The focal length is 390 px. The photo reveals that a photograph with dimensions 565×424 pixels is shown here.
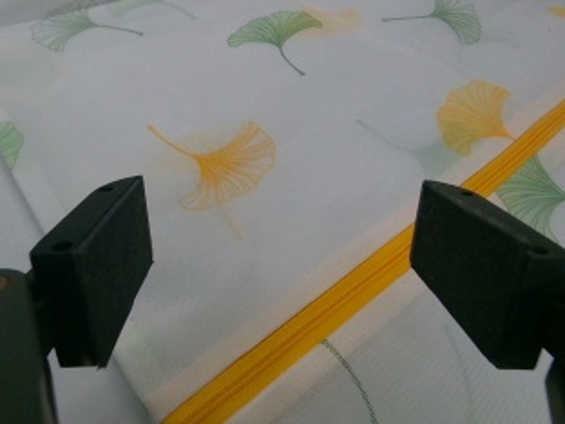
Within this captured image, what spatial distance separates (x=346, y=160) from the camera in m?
0.173

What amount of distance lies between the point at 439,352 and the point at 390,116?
10.9 centimetres

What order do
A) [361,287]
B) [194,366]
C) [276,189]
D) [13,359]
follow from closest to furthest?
[13,359], [194,366], [361,287], [276,189]

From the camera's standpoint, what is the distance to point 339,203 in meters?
0.160

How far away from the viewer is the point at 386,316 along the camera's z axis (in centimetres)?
13.5

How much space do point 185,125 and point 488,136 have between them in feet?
0.458

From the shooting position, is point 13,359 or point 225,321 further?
point 225,321

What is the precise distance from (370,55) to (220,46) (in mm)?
82

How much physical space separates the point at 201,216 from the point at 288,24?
0.141 meters

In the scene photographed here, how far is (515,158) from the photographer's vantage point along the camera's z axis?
18.1cm

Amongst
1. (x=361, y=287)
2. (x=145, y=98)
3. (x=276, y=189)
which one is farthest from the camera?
(x=145, y=98)

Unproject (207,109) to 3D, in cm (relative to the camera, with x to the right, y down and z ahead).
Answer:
(-3.6, -4.9, 18.4)

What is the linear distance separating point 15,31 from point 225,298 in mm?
201

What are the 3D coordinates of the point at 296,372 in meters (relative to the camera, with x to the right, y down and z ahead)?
(0.004, 0.050, 0.121)

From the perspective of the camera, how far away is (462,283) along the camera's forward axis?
0.090 m

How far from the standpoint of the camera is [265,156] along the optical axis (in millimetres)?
170

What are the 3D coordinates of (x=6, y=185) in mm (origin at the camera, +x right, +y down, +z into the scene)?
(-114, -11, 153)

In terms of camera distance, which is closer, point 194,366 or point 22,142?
point 194,366

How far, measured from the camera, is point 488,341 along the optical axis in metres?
0.083

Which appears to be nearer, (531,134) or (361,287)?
(361,287)

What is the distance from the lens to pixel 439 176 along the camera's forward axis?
0.172 m

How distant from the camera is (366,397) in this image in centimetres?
12.0

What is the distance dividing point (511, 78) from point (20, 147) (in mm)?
243
